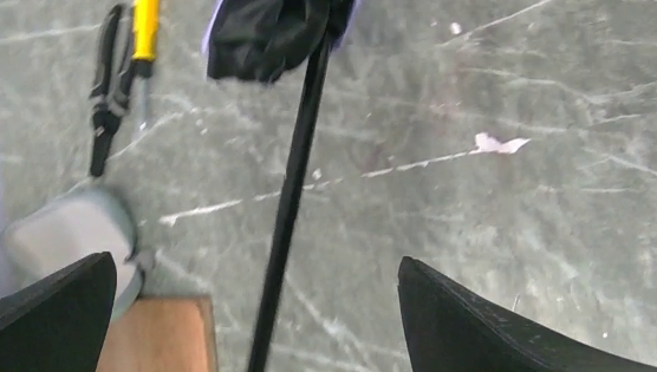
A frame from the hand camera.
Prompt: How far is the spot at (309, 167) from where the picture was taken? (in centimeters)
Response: roughly 40.8 cm

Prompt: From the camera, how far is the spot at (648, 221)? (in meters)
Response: roughly 0.309 m

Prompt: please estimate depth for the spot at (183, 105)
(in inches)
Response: roughly 18.4 in

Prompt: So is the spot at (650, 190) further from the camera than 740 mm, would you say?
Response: nope

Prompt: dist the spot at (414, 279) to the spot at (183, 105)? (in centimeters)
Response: roughly 38.1 cm

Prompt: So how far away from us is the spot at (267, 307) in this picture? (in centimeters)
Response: roughly 42.5 cm

